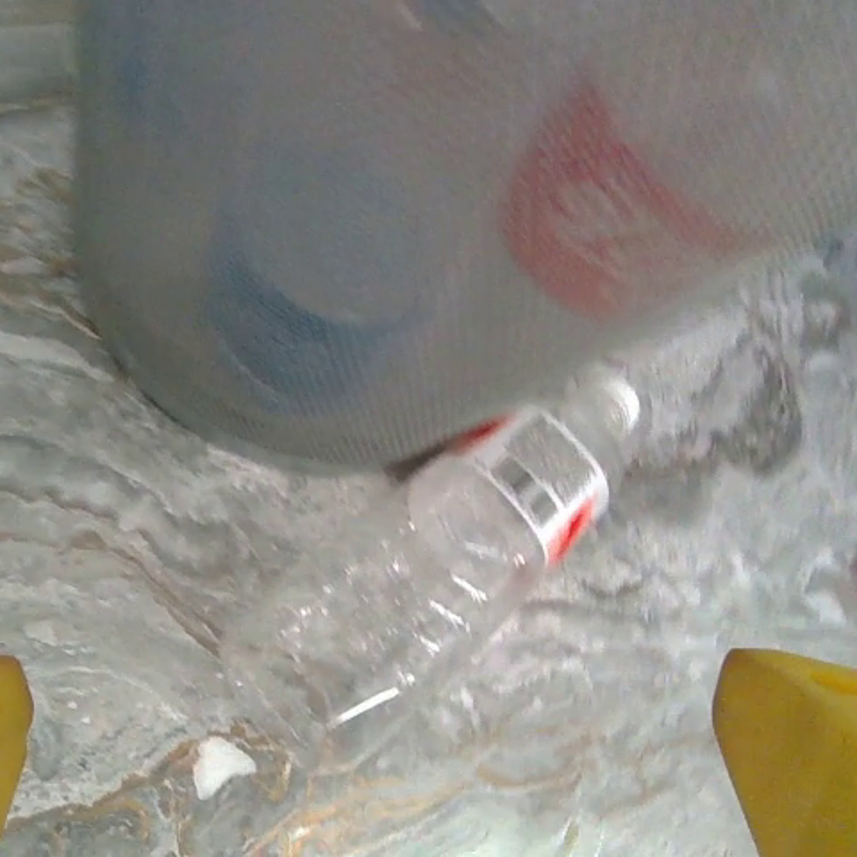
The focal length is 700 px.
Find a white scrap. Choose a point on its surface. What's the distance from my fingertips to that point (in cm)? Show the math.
Where the fingertips would meet: pixel (368, 693), depth: about 9.3 cm
White scrap: pixel (211, 766), depth: about 23.9 cm
Ahead = object depth - fingertip depth = 23.9 - 9.3 = 14.6 cm
Right of the fingertips: about -5.2 cm
Down from the fingertips: about 8.1 cm
Total distance = sqrt(ahead^2 + right^2 + down^2) = sqrt(14.6^2 + (-5.2)^2 + 8.1^2) = 17.5 cm
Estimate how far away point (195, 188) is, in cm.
16.4
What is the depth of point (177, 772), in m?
0.23
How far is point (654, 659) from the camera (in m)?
0.34
